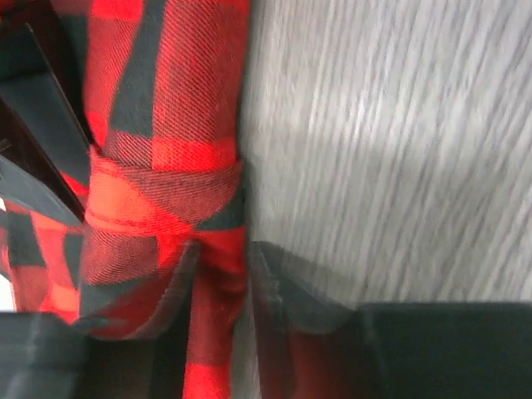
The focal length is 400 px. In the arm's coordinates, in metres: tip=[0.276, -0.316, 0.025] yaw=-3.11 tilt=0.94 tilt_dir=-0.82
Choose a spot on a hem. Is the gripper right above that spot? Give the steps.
Hem: pixel (213, 359)
Going straight down, the gripper lands at: (226, 249)
Offset right in the picture: about 0.003 m
Offset up in the picture: about -0.040 m
Picture right, in the arm's axes = (cos(yaw), sin(yaw)) = (cos(-3.11), sin(-3.11)) = (-1.000, -0.032)
Picture up, in the arm's axes = (-sin(yaw), cos(yaw)) = (0.032, -1.000)
Move = offset right * picture right + offset up * picture up = 0.003 * (-1.000, -0.032) + (-0.040) * (0.032, -1.000) = (-0.004, 0.040) m
New position = tip + move = (0.276, -0.316) + (-0.004, 0.040) = (0.272, -0.276) m
Distance to move = sqrt((-0.004)^2 + 0.040^2) = 0.040 m
Lined up (within 0.02 m)? 0.040 >= 0.02, so no
